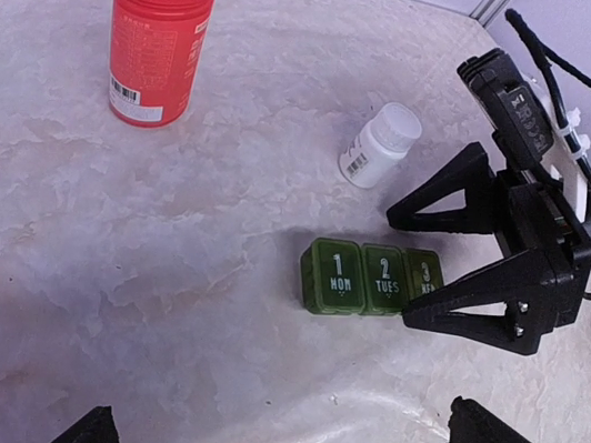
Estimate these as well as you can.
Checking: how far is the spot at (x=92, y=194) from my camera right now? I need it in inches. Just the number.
7.7

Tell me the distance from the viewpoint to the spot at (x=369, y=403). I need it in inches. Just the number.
7.8

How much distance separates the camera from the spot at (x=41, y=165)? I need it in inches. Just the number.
7.5

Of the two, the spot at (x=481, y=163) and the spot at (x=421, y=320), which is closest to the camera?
spot at (x=421, y=320)

